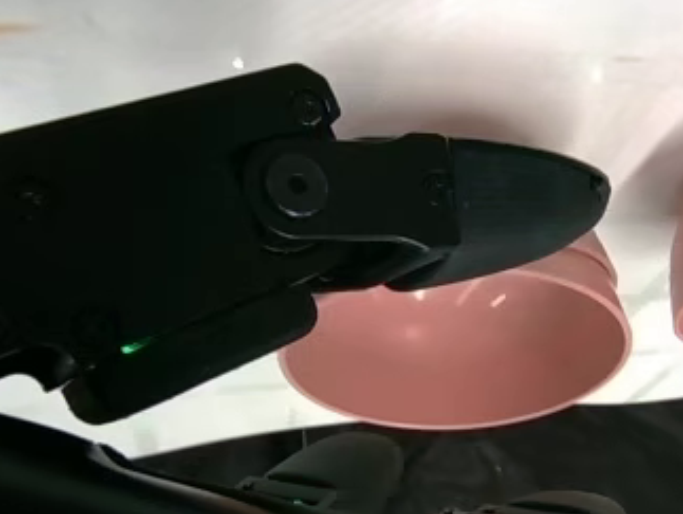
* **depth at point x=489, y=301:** 12.9 in
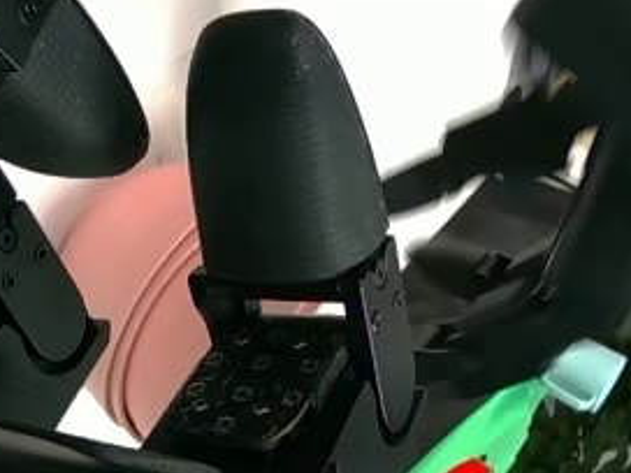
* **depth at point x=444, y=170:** 12.7 in
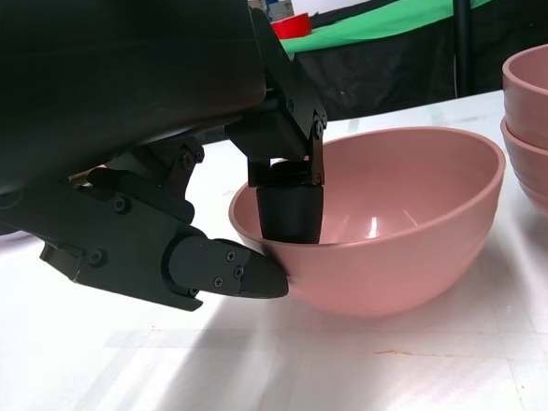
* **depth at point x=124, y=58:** 2.3 in
